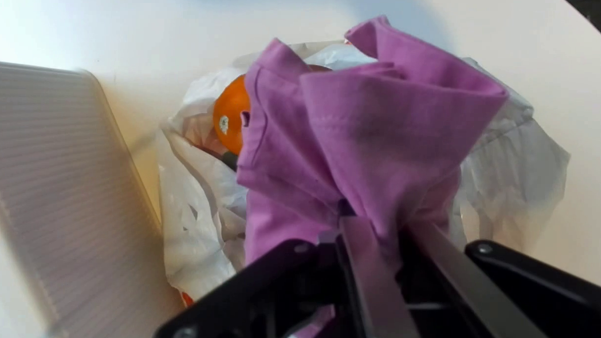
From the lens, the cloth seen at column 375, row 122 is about 12.2 cm away.
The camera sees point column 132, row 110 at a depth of 36.8 cm.
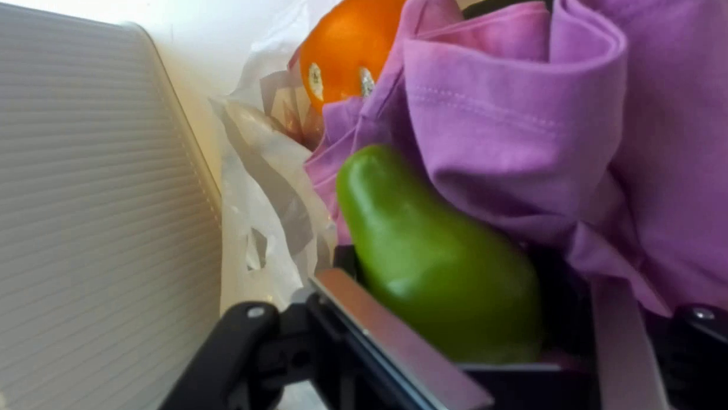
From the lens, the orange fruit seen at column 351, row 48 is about 19.1 cm away.
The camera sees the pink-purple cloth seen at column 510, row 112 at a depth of 10.0 cm.
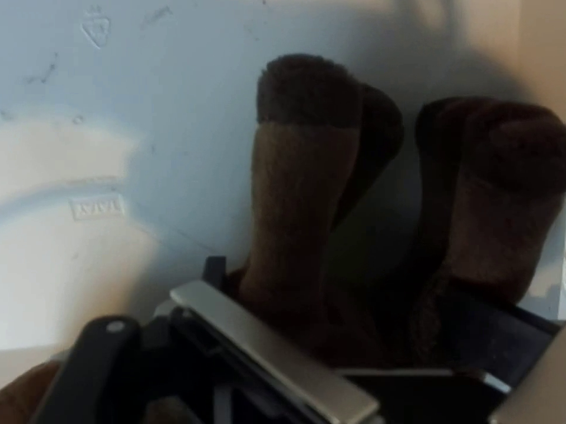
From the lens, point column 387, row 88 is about 15.7 cm away.
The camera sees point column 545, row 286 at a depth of 18.2 cm.
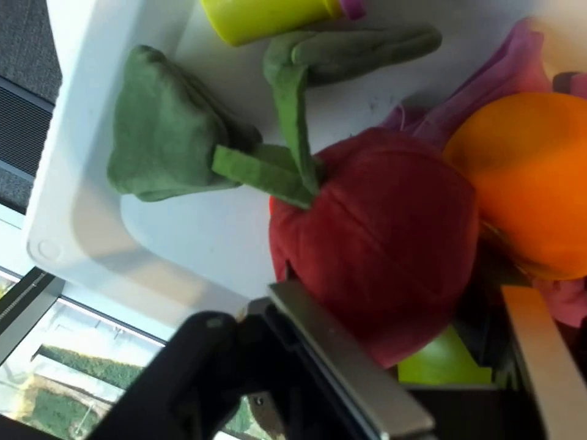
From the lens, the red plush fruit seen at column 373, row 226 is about 12.4 cm away.
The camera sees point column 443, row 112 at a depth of 19.4 cm.
